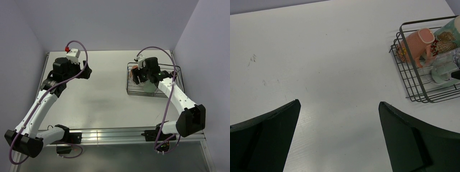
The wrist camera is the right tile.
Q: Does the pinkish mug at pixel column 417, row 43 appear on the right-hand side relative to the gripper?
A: yep
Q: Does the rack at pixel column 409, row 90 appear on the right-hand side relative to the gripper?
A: yep
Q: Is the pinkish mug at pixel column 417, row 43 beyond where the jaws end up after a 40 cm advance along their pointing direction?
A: nope
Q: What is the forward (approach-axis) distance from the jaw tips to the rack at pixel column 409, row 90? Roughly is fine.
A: approx. 0.22 m
